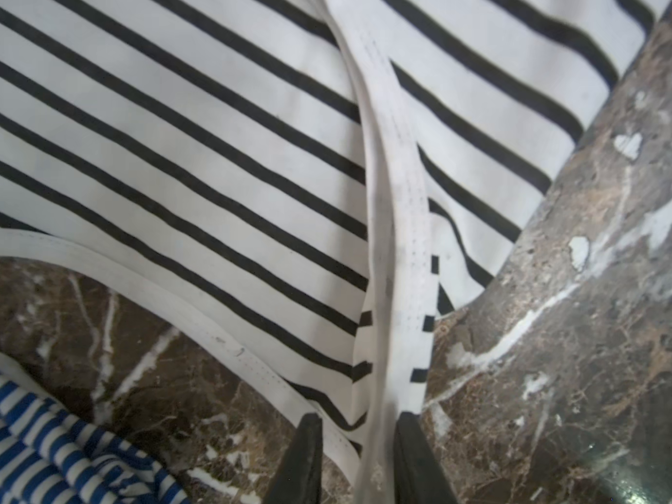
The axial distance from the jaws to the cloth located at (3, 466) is 2 centimeters.
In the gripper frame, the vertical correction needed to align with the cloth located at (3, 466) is 5 centimeters down.
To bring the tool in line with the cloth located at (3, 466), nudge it left.
